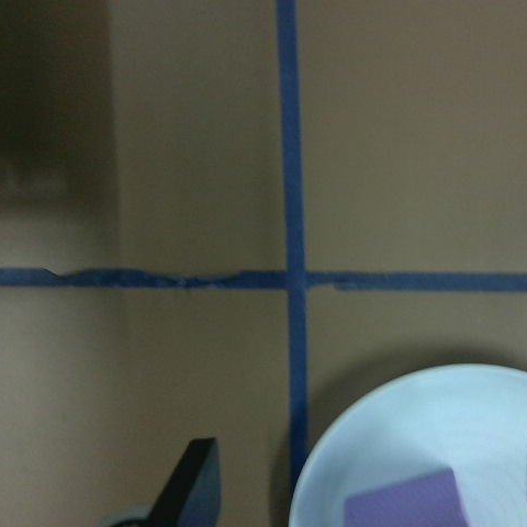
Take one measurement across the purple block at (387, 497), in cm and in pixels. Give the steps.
Real span ≈ 6.0 cm
Opposite edges: (348, 497), (459, 497)
Apparent span = 459 - 348 = 111 px
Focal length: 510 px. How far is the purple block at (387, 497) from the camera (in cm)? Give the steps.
Distance = focal length * real span / apparent span = 510 * 6.0 / 111 = 27.6 cm
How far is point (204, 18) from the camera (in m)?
0.263
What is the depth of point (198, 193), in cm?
27.1
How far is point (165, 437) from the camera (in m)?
0.285
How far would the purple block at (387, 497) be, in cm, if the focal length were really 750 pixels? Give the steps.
Distance = focal length * real span / apparent span = 750 * 6.0 / 111 = 40.5 cm
